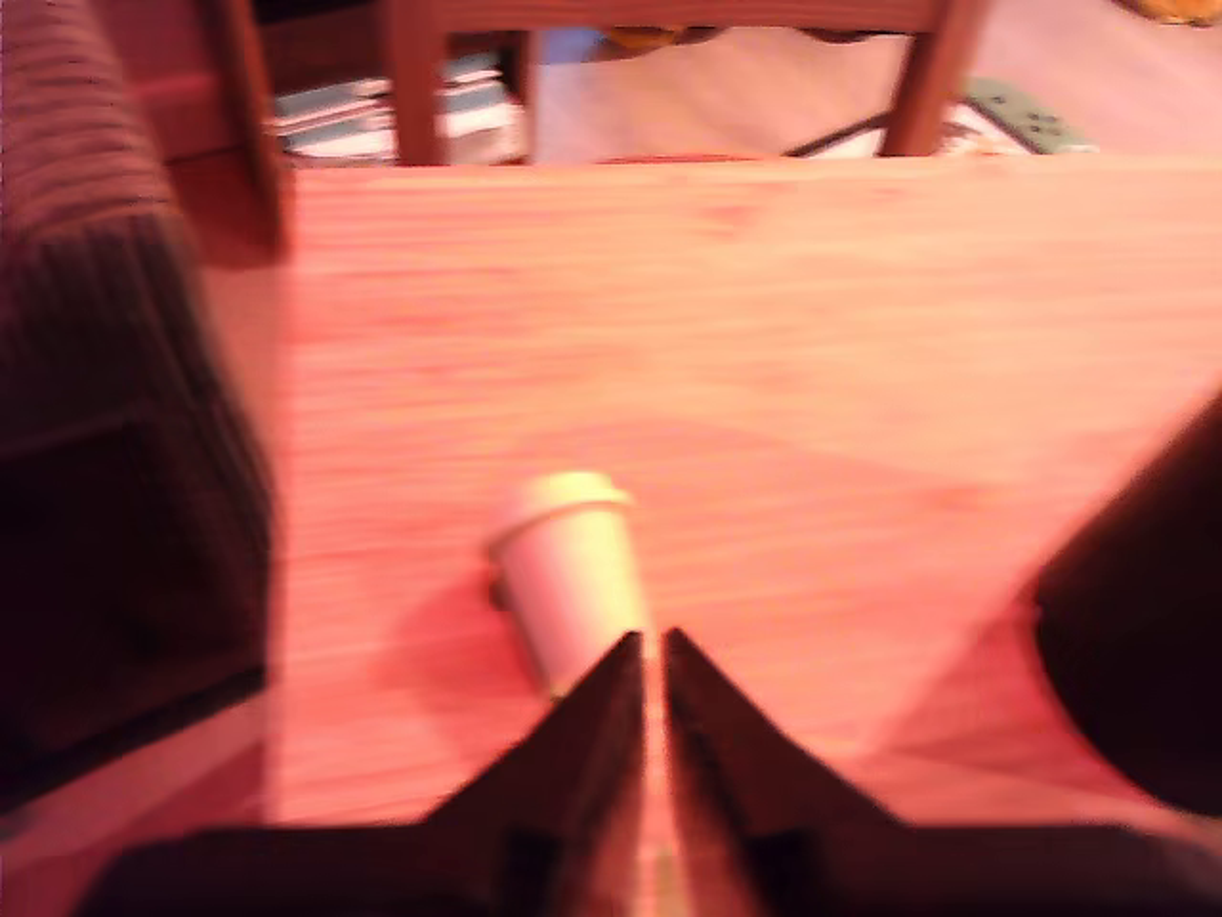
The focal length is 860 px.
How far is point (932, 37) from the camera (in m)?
0.48
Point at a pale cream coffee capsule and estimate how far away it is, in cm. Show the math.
Location: (558, 545)
Edge pixels: (509, 602), (633, 550)
Apparent size = √((633 − 509)² + (602 − 550)²) = 134 px
True size ≈ 3.0 cm
Distance from the camera = focal length × true size ÷ apparent size = 860 × 3.0 ÷ 134 = 19.3 cm
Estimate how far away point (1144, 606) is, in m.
0.18
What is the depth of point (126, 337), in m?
0.51
